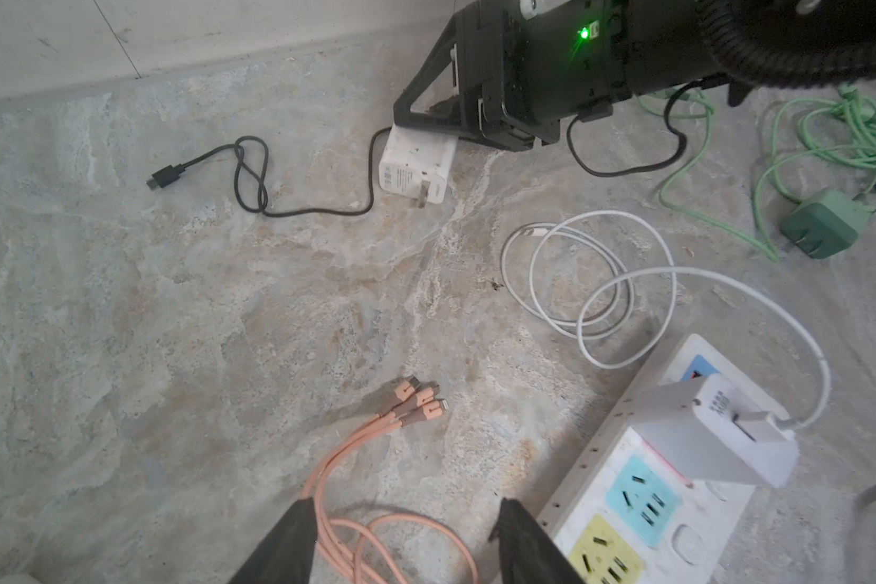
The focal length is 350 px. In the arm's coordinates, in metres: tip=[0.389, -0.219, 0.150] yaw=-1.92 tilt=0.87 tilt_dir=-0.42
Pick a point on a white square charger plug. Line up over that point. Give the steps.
White square charger plug: pixel (414, 166)
Where the gripper would land: (385, 493)
Offset right in the picture ≈ 0.018 m
Offset up in the picture ≈ 0.213 m
Picture right, in the arm's axes = (cos(yaw), sin(yaw)) = (cos(-1.92), sin(-1.92)) = (-0.342, -0.940)
Picture up, in the arm's axes = (-sin(yaw), cos(yaw)) = (0.940, -0.342)
Move = offset right × picture right + offset up × picture up = 0.018 × (-0.342, -0.940) + 0.213 × (0.940, -0.342) = (0.194, -0.090) m
Target = tip + move = (0.389, -0.219) + (0.194, -0.090) = (0.583, -0.309) m
Length of the move = √(0.194² + (-0.090)²) = 0.214 m
Lined up before the move (within 0.02 m)? 0.214 ≥ 0.02, so no
